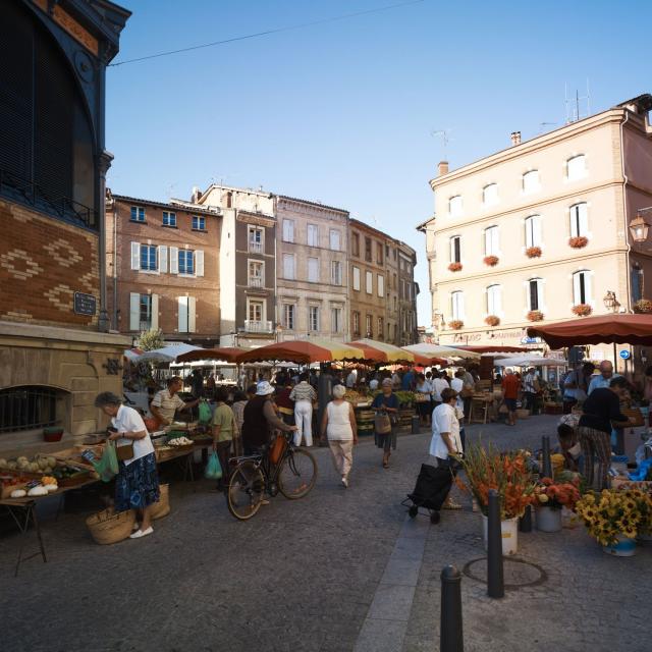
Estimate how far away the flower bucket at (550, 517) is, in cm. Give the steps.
Edges: (535, 519), (561, 519)
Actual size ≈ 29.2 cm
Apparent size = 561 - 535 = 26 px
Focal length ≈ 580 px
Depth = focal length * actual size / apparent size = 580 * 29.2 / 26 = 651.4 cm
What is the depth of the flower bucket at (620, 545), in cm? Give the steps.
Edges: (603, 546), (636, 546)
Actual size ≈ 31.0 cm
Apparent size = 636 - 603 = 33 px
Depth = focal length * actual size / apparent size = 580 * 31.0 / 33 = 544.8 cm
